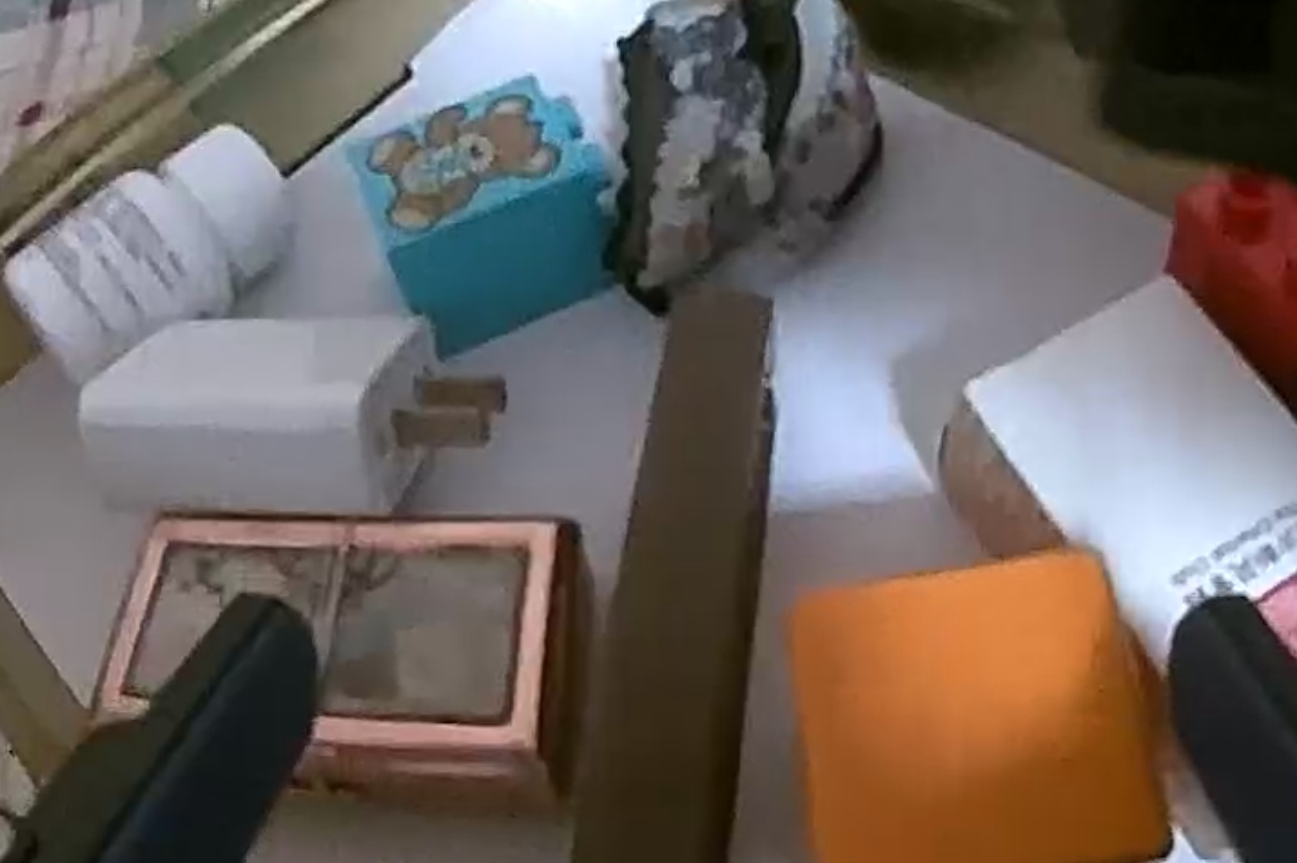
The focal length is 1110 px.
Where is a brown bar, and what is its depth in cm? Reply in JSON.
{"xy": [681, 640], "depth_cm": 13.9}
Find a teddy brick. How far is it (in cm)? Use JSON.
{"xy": [481, 214], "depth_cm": 18.3}
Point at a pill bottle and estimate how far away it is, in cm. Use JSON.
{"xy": [155, 251], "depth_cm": 18.4}
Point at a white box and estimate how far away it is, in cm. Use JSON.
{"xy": [1225, 513], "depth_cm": 13.9}
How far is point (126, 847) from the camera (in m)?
0.066
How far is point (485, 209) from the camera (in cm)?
18.3
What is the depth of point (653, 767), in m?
0.129
